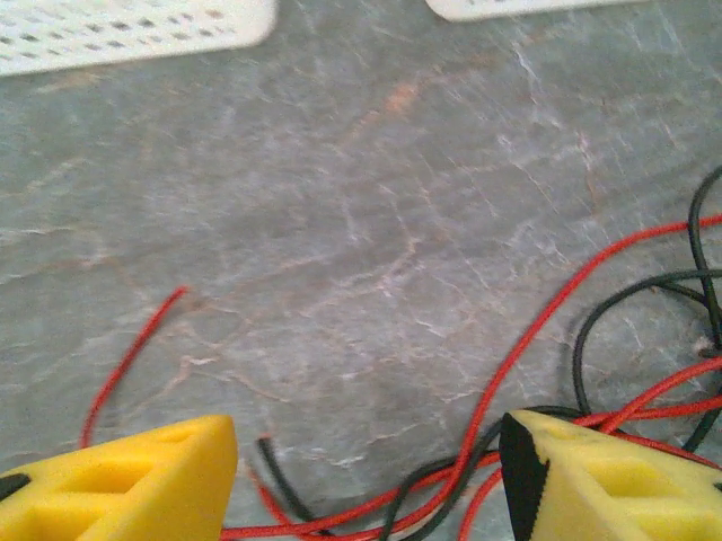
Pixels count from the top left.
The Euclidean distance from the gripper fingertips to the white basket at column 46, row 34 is 224 mm.
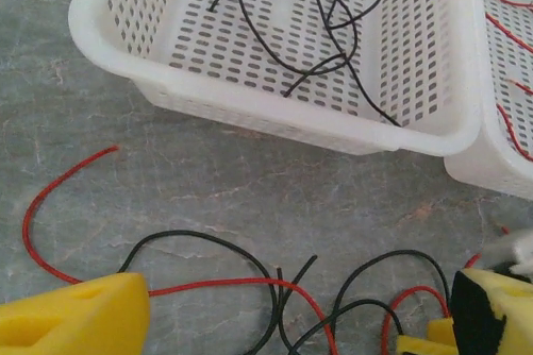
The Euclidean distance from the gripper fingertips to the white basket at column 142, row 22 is 268 mm.
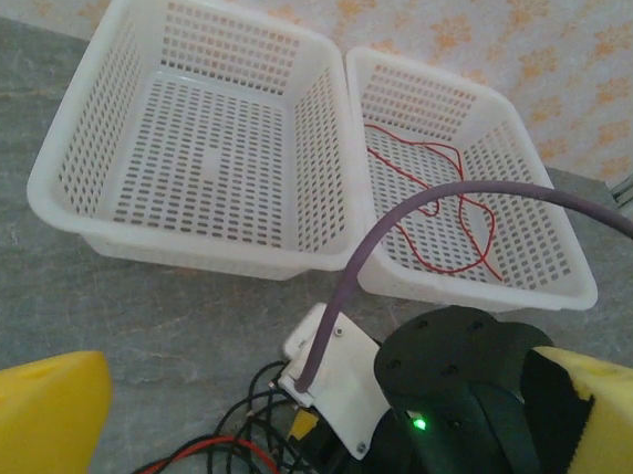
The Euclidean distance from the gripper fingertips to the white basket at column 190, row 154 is 437 mm.
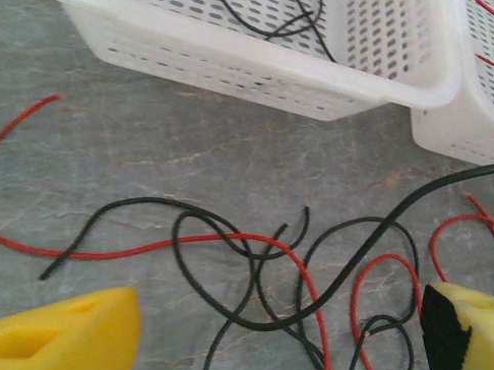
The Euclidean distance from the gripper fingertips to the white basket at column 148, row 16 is 147 mm.
